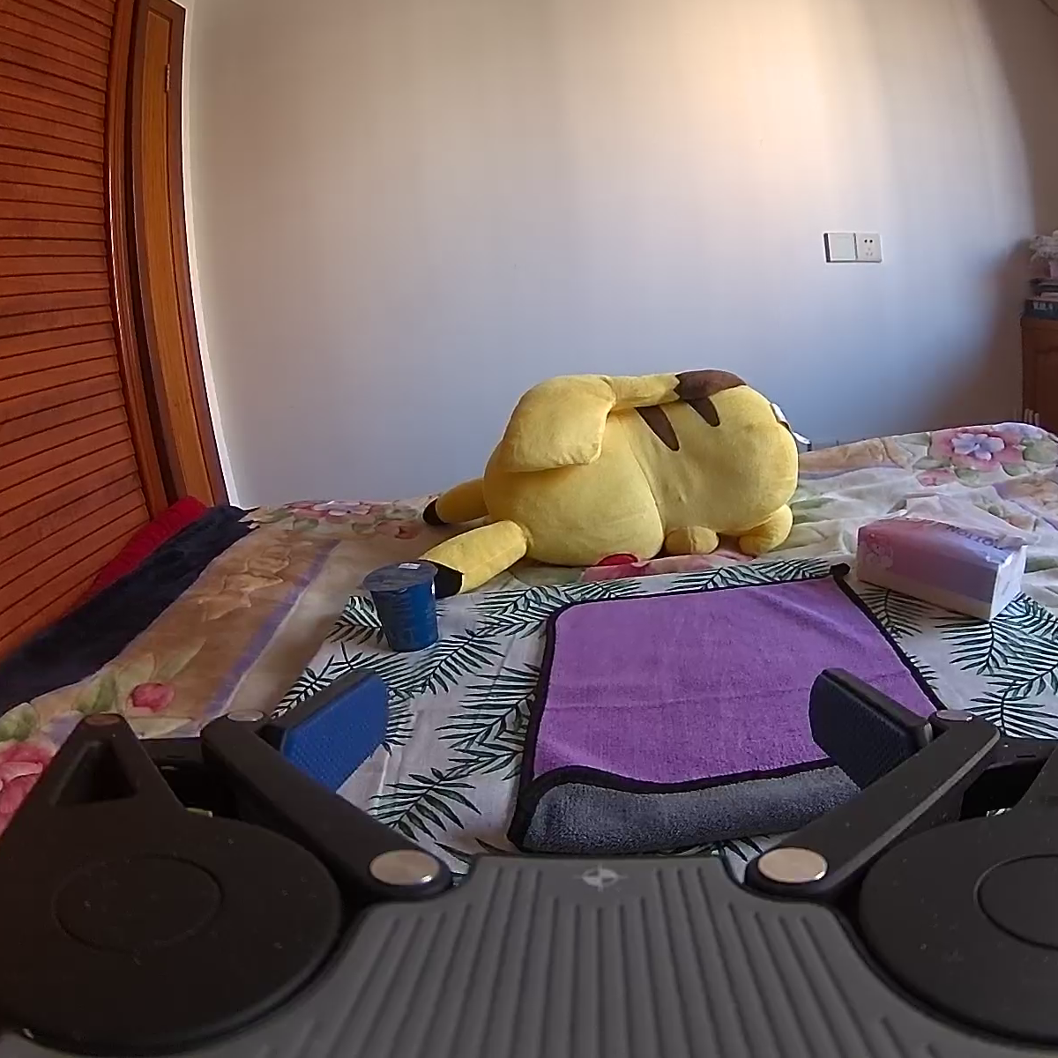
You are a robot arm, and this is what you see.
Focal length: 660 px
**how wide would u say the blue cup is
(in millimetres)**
Around 55 mm, I'd say.

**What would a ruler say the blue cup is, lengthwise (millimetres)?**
Around 80 mm long.

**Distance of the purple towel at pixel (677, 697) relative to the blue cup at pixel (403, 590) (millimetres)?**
About 257 mm, straight-line.

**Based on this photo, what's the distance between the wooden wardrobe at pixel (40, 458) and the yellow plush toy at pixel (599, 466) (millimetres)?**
About 702 mm apart.

